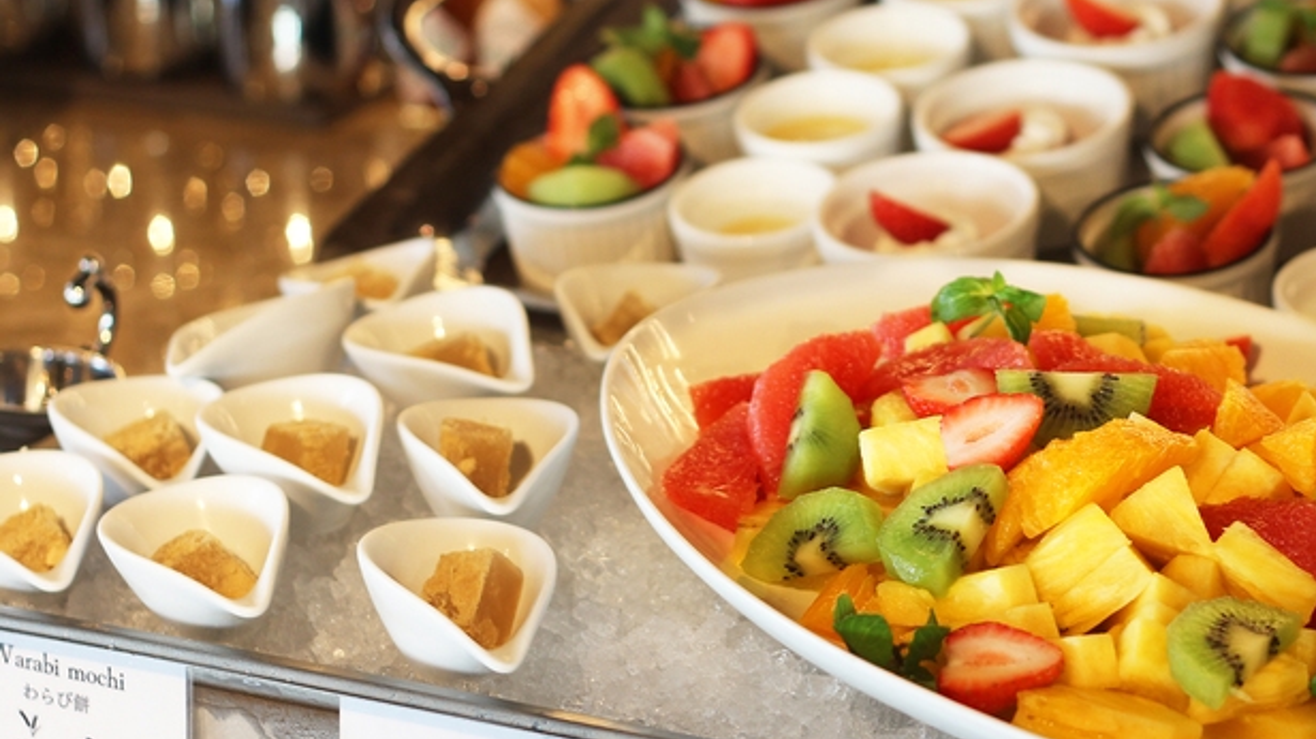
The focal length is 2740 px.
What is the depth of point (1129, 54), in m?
1.25
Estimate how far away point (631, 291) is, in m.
1.06
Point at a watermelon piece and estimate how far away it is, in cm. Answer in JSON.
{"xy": [1312, 556], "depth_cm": 82.4}
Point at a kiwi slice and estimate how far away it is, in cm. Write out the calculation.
Location: (1079, 398)
Edges: (996, 389), (1150, 398)
Apparent span = √((1150 − 996)² + (398 − 389)²) = 154 px
Actual span ≈ 4.9 cm
Depth = focal length × actual span ÷ apparent span = 2740 × 4.9 ÷ 154 = 87.2 cm
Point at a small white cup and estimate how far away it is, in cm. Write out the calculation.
Location: (936, 195)
Edges: (819, 214), (1037, 201)
Apparent span = √((1037 − 819)² + (214 − 201)²) = 218 px
Actual span ≈ 9.1 cm
Depth = focal length × actual span ÷ apparent span = 2740 × 9.1 ÷ 218 = 114.4 cm
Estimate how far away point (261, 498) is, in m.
0.92
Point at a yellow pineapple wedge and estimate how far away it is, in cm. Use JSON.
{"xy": [1114, 727], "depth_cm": 78.7}
